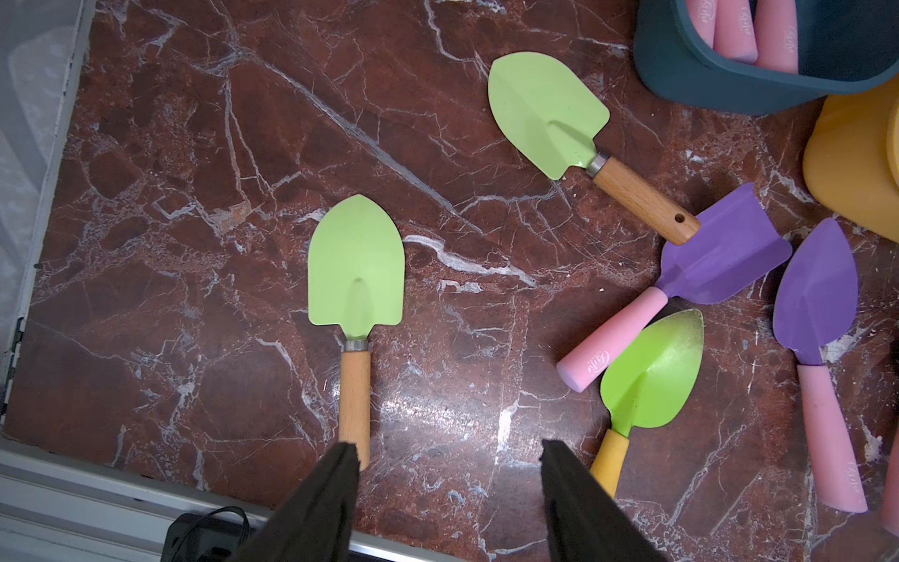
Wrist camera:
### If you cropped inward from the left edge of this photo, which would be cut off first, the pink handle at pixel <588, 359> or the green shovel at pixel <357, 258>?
the green shovel

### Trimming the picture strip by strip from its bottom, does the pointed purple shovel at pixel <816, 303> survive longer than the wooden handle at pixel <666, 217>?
no

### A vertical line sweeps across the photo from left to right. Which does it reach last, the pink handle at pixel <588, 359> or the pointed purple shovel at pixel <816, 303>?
the pointed purple shovel

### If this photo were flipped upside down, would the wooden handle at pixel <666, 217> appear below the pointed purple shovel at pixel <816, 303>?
yes

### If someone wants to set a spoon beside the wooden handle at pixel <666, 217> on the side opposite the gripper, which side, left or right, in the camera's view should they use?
right

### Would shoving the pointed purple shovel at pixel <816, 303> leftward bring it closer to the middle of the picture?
yes

